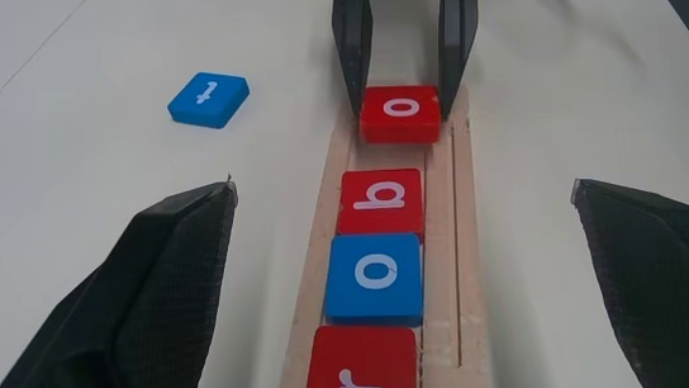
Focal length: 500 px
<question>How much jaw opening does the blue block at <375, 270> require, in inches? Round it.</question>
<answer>Roughly 1 inch.</answer>
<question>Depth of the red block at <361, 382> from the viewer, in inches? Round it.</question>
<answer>5 inches, roughly.</answer>
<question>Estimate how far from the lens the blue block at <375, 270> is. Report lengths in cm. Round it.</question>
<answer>It's roughly 15 centimeters from the lens.</answer>
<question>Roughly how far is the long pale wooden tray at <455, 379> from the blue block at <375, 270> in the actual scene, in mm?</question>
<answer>About 36 millimeters.</answer>
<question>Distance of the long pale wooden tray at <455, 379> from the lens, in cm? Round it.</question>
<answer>Roughly 13 centimeters from the viewpoint.</answer>
